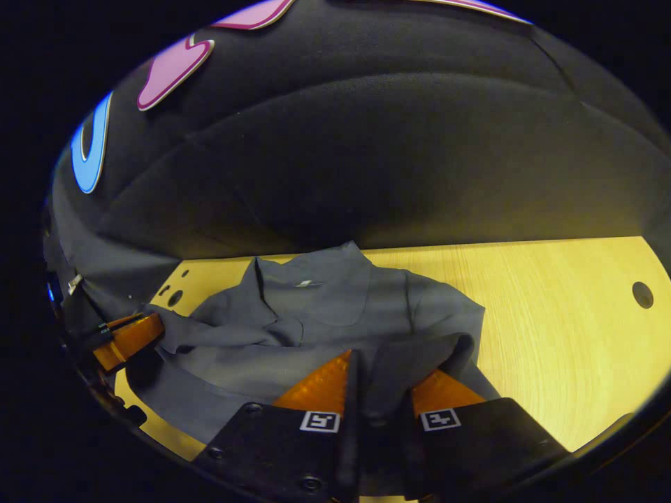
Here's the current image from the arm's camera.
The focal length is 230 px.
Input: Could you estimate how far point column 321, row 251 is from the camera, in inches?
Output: Maybe 12.8 inches.
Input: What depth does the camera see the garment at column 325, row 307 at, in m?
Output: It's 0.250 metres away.
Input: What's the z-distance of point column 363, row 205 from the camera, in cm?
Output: Maybe 24.0 centimetres.
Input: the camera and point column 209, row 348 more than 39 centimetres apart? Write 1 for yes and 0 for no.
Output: 0
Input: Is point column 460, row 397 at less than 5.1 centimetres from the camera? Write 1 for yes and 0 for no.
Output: 0
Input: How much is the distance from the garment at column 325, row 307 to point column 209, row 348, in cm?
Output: Approximately 15.8 centimetres.
